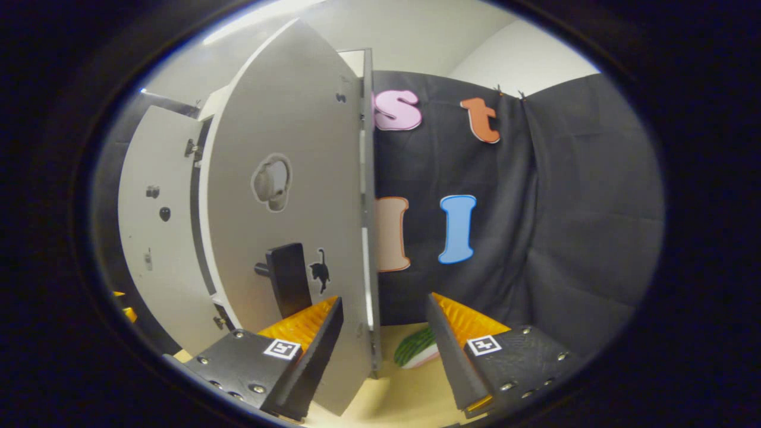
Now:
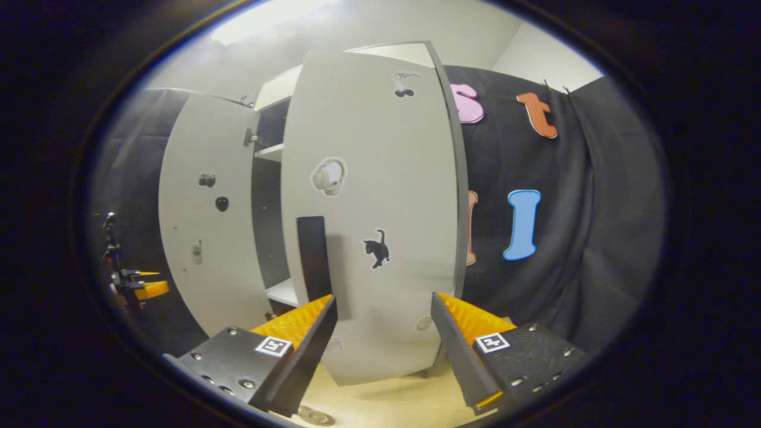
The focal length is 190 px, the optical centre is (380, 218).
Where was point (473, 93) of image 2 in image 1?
[414, 99]
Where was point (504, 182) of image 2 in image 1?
[437, 188]
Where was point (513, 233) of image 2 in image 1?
[448, 237]
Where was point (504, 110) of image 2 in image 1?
[444, 116]
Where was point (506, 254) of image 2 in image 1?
[442, 258]
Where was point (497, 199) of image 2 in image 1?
[429, 205]
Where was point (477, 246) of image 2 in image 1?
[410, 251]
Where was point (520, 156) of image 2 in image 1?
[456, 161]
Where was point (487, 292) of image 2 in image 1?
[425, 294]
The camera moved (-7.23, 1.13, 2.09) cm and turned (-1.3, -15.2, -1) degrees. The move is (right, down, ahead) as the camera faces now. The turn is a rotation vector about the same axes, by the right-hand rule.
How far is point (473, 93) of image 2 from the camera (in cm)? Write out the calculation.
Same point in image 1: (414, 99)
Lens distortion: too large to triangulate
Depth by eye ≈ 58.8 cm
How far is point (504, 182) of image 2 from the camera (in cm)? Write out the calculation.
Same point in image 1: (437, 188)
Lens distortion: too large to triangulate
Depth by eye ≈ 60.9 cm
